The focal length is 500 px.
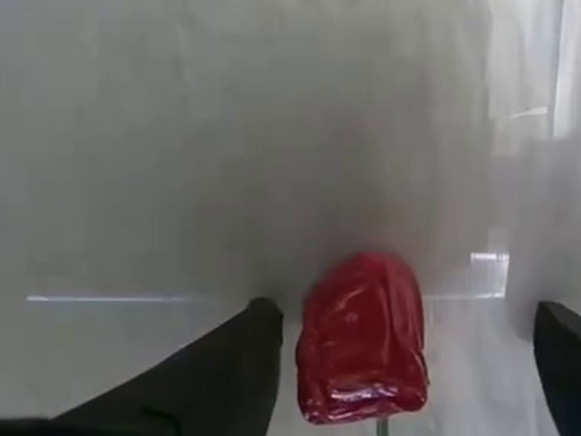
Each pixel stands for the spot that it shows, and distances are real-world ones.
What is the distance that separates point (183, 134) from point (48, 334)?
6.6cm

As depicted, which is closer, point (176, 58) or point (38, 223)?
point (176, 58)

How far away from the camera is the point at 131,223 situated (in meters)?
0.117

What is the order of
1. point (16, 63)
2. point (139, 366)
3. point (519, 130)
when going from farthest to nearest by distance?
point (139, 366) → point (16, 63) → point (519, 130)

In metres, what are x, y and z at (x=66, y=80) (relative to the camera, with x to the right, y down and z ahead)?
(-0.045, -0.028, 0.109)

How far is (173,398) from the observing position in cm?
6.5

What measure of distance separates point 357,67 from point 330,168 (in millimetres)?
21

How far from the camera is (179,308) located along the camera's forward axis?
122mm

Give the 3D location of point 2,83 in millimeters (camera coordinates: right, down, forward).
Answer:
(-59, -28, 113)

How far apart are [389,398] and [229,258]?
0.048 metres

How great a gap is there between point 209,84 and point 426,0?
0.045 metres

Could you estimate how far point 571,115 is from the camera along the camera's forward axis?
3.43 inches

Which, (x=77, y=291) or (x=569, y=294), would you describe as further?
(x=77, y=291)

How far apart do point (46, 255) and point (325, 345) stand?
73 millimetres

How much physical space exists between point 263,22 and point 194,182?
0.036 m

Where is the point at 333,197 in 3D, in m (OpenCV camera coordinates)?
(0.009, -0.004, 0.104)

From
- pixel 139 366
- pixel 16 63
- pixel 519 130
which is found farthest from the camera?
pixel 139 366

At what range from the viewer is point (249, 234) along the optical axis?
0.365 feet

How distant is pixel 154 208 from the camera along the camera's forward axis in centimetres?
11.4

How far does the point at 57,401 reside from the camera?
0.141 metres

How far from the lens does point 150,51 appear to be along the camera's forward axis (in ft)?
0.338

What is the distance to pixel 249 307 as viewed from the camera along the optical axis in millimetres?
101
